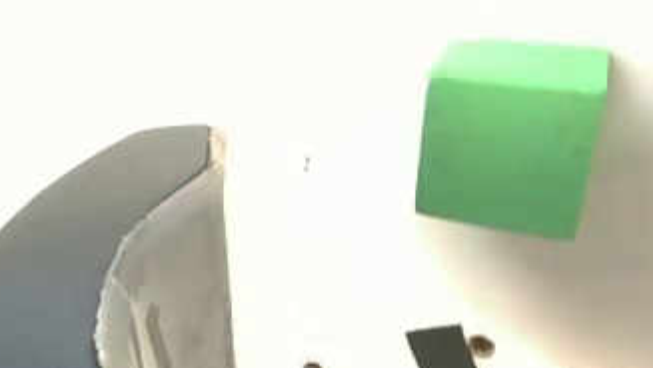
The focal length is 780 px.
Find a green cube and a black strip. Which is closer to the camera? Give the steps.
Green cube: at (514, 111), depth ≈ 18.3 cm
Black strip: at (444, 357), depth ≈ 26.8 cm
Compare the depths: 18.3 < 26.8
Closer: green cube
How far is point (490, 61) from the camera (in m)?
0.198
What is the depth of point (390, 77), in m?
0.234
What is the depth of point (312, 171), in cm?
25.9
